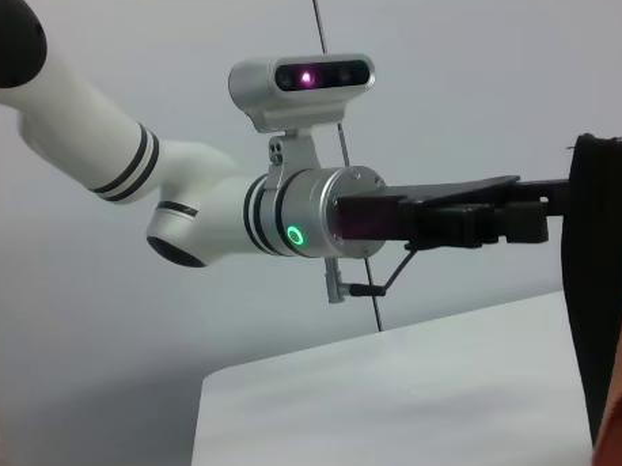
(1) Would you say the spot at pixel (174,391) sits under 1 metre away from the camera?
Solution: yes
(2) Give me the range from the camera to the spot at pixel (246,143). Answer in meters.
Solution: 0.847 metres
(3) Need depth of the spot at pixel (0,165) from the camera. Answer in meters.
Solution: 0.821 metres
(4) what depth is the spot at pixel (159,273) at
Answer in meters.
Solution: 0.852 metres
